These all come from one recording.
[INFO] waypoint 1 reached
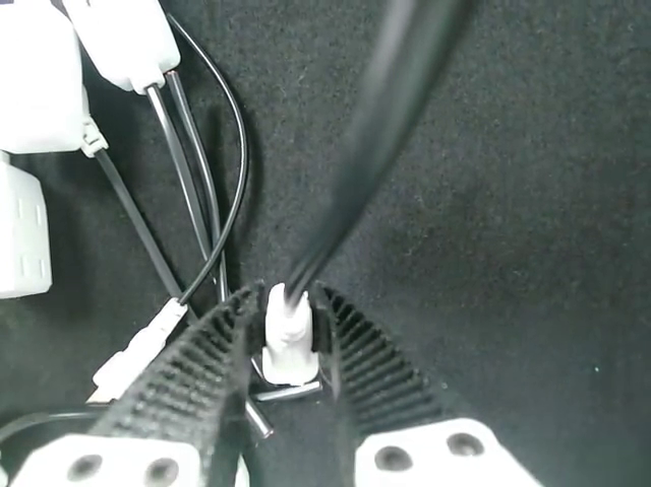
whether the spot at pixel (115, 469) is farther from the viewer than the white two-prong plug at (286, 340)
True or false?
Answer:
False.
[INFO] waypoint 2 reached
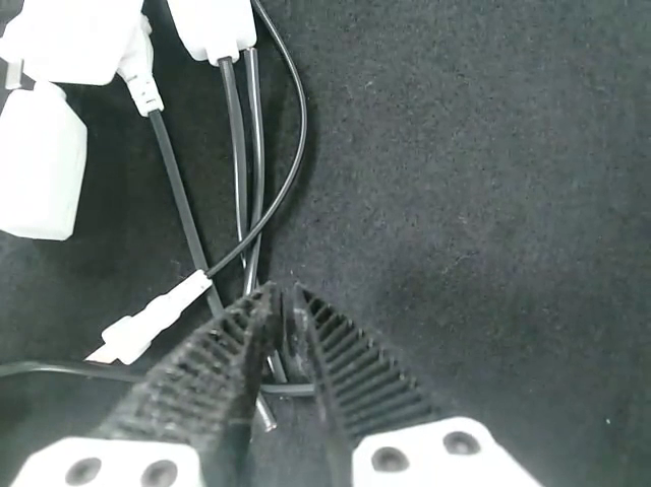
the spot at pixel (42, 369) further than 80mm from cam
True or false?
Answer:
True.
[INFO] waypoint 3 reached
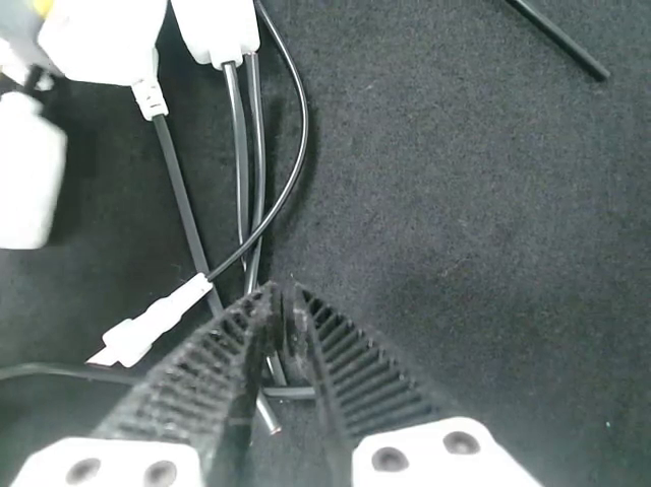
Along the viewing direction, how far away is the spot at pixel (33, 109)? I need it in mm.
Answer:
169
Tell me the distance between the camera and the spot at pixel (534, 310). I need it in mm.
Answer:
171
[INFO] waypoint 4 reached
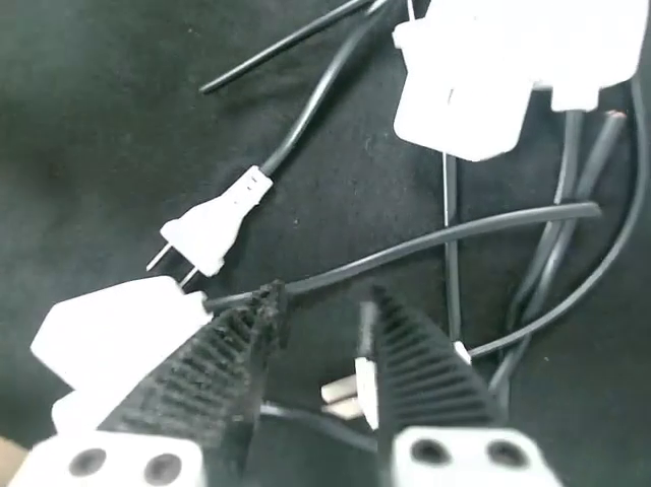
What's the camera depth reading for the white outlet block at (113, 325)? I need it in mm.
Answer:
151
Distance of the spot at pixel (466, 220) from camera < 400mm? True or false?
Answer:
True.
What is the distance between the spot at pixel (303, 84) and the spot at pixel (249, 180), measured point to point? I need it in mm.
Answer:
38
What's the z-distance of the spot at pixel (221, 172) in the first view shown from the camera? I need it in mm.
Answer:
182
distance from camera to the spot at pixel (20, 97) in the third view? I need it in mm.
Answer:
169
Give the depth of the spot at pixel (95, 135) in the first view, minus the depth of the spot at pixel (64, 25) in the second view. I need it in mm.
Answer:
24
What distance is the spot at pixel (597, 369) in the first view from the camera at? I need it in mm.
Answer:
166
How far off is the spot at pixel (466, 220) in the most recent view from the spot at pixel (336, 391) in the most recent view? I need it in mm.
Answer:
76
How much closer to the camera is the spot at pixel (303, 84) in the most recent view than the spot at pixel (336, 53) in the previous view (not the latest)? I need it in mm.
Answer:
30
